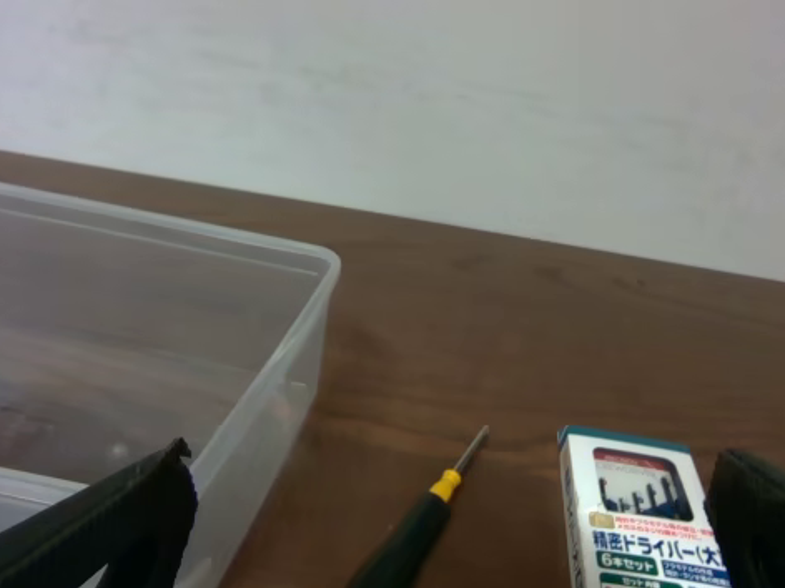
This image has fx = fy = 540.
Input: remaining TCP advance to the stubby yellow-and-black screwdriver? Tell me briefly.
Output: Around 132 mm to go.
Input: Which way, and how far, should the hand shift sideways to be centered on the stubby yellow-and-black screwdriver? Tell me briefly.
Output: From here, 11 mm to the left.
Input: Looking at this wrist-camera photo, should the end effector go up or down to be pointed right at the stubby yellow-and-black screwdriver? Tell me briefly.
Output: The answer is down.
